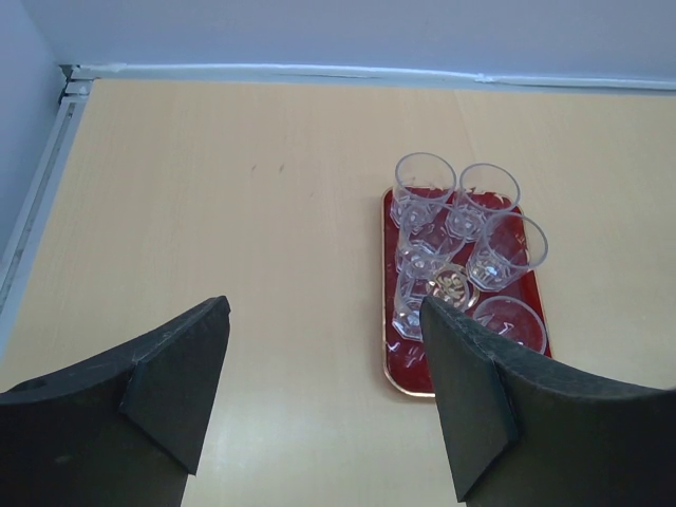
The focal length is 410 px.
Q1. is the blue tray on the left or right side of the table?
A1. right side, but it's dark red, not blue

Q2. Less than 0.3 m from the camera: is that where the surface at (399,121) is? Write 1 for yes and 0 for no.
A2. 0

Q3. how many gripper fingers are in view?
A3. two

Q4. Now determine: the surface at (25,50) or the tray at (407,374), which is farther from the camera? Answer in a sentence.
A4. I think the surface at (25,50).

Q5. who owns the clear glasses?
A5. can't tell from the photo

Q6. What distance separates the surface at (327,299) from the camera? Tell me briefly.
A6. 0.417 m.

